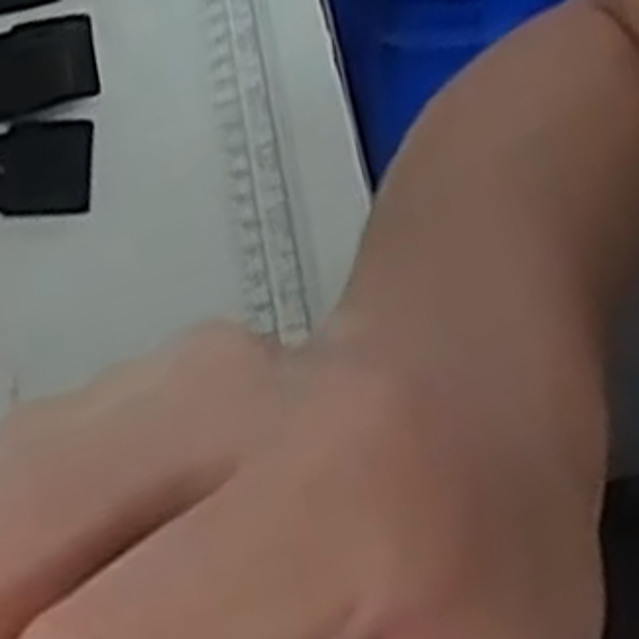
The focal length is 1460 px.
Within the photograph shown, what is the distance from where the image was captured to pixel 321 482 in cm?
14.5

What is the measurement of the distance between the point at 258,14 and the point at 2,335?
14.6 centimetres

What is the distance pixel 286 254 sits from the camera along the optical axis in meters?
0.418

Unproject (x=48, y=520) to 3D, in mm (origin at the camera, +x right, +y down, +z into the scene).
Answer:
(-26, 19, 143)

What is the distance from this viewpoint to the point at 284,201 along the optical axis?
16.88 inches

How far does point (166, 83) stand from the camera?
45.6 centimetres

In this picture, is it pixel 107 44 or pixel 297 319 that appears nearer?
pixel 297 319

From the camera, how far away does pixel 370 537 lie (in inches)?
5.73

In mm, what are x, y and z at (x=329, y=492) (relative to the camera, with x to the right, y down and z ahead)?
(1, 17, 144)

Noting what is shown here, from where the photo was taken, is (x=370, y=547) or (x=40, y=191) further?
(x=40, y=191)

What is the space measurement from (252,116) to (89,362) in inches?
4.00

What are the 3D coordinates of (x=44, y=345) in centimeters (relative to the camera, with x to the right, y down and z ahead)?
(-7.4, 0.7, 39.1)

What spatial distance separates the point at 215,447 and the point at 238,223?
10.83 inches

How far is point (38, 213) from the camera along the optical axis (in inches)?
16.78

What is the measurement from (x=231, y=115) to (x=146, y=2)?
62 mm

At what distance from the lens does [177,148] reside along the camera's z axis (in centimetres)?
44.1

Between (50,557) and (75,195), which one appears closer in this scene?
(50,557)

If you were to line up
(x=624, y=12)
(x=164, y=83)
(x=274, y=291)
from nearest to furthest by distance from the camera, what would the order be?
1. (x=624, y=12)
2. (x=274, y=291)
3. (x=164, y=83)

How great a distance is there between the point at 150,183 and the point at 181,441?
11.42 inches

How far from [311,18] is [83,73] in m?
0.077

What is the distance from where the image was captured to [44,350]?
38.9 centimetres

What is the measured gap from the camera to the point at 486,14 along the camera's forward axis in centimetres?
57.8

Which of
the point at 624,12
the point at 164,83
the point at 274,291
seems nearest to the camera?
the point at 624,12
